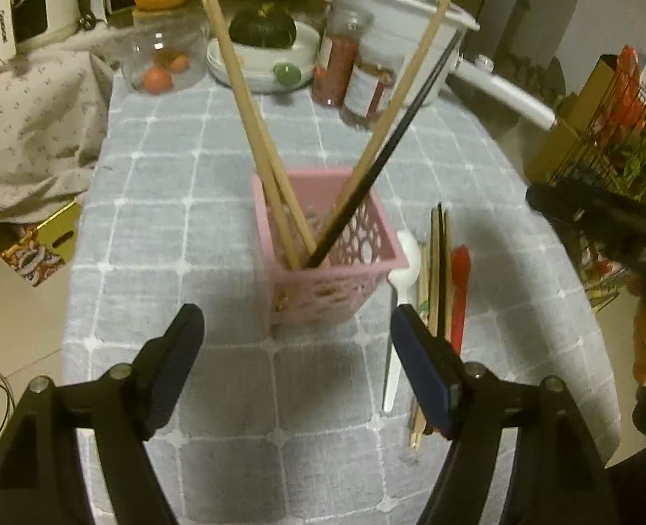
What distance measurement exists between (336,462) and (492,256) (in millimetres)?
265

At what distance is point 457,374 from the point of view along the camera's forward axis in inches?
3.06

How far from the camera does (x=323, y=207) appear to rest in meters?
0.208

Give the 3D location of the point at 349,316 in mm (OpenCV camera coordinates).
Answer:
(20, 42, 234)

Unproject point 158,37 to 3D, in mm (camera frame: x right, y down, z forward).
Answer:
(-214, -296, 279)

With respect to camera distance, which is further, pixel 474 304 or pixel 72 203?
pixel 72 203

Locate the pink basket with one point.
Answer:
(335,267)

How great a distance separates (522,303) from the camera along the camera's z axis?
0.285 meters

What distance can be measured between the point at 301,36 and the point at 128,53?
260 millimetres

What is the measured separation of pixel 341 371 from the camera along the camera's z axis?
0.220m

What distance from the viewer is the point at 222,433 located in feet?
0.588

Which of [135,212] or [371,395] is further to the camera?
[135,212]

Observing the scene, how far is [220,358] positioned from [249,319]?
38 millimetres

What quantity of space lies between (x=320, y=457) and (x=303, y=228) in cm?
16.0

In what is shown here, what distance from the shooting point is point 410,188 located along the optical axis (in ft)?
1.103

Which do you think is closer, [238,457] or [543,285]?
[238,457]

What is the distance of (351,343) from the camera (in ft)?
0.765

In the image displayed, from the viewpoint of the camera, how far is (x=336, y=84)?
351 mm
